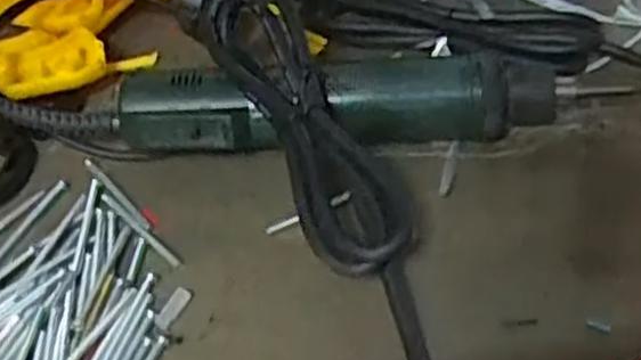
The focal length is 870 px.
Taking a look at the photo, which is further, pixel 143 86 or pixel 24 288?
pixel 143 86

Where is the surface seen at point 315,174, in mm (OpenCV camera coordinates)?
(-2, -2, 361)

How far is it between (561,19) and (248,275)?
0.230 metres

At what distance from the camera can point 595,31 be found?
0.478 metres

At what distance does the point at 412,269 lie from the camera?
1.247ft

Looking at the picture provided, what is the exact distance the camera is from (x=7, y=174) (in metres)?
0.435

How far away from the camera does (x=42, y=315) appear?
1.213ft

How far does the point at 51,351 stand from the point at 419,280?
15.6cm

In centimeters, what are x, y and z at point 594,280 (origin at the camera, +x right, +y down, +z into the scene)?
(11.5, 4.2, 36.4)

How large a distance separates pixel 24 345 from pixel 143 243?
0.071 metres

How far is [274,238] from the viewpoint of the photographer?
39.6 centimetres

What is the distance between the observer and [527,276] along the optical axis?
0.368 metres

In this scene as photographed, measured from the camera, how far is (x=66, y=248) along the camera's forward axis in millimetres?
402

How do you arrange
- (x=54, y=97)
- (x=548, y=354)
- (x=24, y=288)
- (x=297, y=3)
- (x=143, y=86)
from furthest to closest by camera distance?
(x=297, y=3) > (x=54, y=97) > (x=143, y=86) > (x=24, y=288) > (x=548, y=354)

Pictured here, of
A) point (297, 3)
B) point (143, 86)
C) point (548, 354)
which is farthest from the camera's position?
point (297, 3)

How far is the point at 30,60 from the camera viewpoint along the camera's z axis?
484 millimetres

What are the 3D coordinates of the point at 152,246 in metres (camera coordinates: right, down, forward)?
(-0.078, 0.031, 0.402)

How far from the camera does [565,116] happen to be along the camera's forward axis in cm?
43.9

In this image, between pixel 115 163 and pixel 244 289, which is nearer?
pixel 244 289

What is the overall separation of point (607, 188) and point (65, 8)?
1.022 ft

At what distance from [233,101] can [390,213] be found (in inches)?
4.21

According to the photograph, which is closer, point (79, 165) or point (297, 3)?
point (79, 165)

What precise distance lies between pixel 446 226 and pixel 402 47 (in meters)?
0.138
